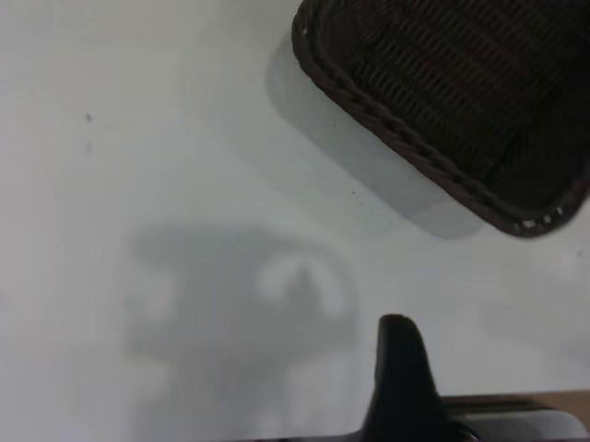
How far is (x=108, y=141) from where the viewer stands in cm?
39.4

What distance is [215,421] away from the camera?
38.8 cm

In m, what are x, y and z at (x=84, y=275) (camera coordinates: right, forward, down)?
(-0.147, 0.384, 0.033)

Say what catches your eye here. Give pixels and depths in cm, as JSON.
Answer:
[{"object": "basket", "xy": [406, 138], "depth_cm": 31.8}]

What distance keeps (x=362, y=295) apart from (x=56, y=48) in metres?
0.275

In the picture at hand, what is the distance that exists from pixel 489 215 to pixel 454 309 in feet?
0.374

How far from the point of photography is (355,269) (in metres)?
0.406

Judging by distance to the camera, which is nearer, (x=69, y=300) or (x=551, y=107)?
(x=69, y=300)

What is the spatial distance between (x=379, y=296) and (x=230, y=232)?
0.116 metres

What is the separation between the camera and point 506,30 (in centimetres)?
42.1

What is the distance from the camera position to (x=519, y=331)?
0.417 meters

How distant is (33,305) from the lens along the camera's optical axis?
379 millimetres

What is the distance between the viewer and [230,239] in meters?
0.398

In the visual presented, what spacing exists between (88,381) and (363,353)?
0.188 m

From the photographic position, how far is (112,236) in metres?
0.389

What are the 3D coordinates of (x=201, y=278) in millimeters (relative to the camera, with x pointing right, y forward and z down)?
(-70, 393, 35)
